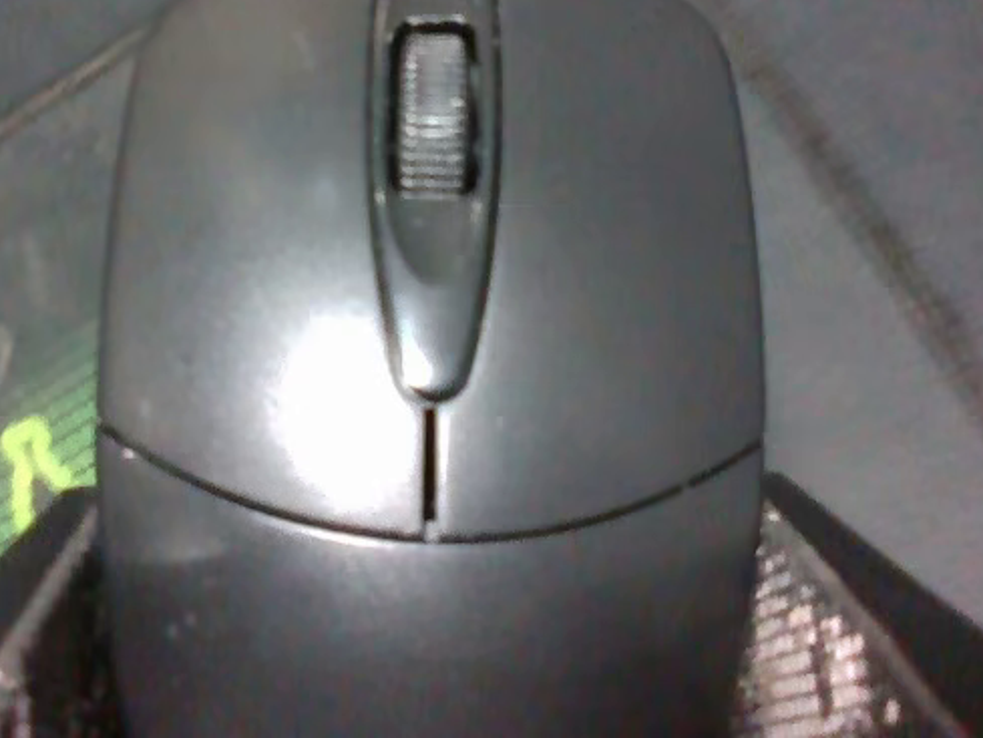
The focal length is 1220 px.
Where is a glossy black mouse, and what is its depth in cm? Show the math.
Pixel: (429, 455)
Endpoints: (104, 325), (758, 322)
Size in pixels = √((758 − 104)² + (325 − 322)²) = 654 px
True size ≈ 4.9 cm
Distance = focal length × true size ÷ size in pixels = 1220 × 4.9 ÷ 654 = 9.1 cm
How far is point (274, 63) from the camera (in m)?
0.09
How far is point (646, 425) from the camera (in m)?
0.09
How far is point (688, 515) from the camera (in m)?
0.09
